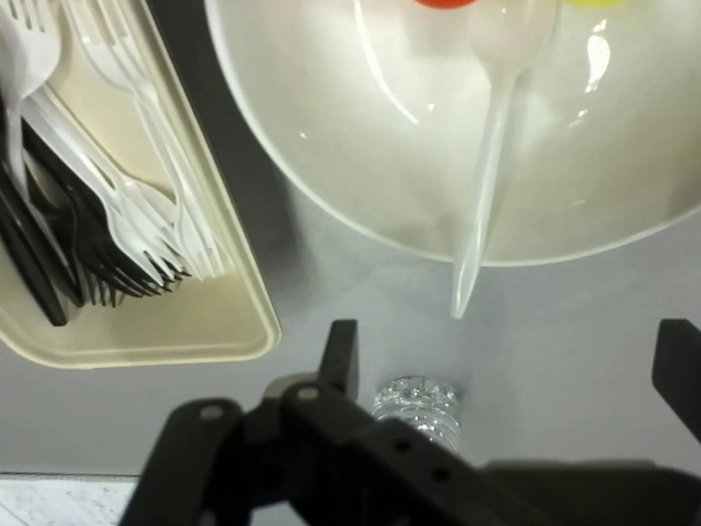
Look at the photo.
Question: Determine whether the white bowl at (636, 176) is located at a distance greater than 0.08 metres from the camera.
[1] No
[2] Yes
Answer: 2

Question: Does the white plastic spoon at (489, 168) appear deeper in the image than the beige tray at (140, 337)?
[1] No
[2] Yes
Answer: 1

Question: How far does the camera sit from pixel (240, 376)?
[1] 0.61 metres
[2] 0.41 metres
Answer: 2

Question: Along the viewing direction, how far away is pixel (685, 312)?
[1] 0.32 metres
[2] 0.64 metres
[3] 0.16 metres
[4] 1.26 metres
Answer: 1

